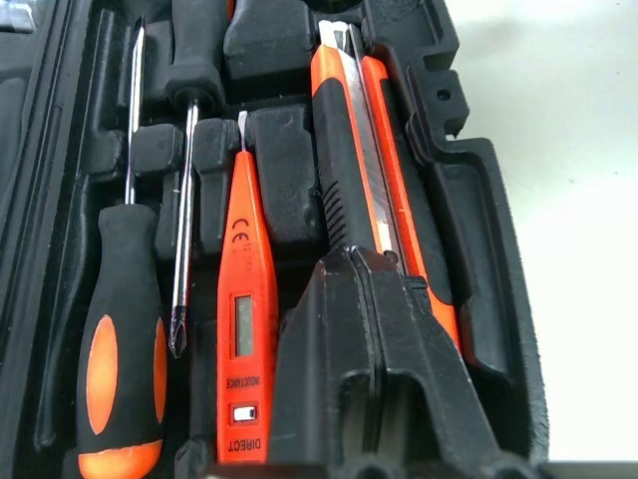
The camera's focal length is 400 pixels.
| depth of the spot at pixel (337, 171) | 119 mm. |
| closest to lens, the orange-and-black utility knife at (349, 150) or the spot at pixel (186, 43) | The orange-and-black utility knife at (349, 150). |
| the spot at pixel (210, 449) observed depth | 102 mm. |
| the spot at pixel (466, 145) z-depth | 118 mm. |
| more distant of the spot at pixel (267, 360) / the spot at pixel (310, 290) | The spot at pixel (267, 360). |
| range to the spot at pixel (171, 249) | 125 mm. |
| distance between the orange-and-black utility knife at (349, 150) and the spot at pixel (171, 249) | 64 mm. |
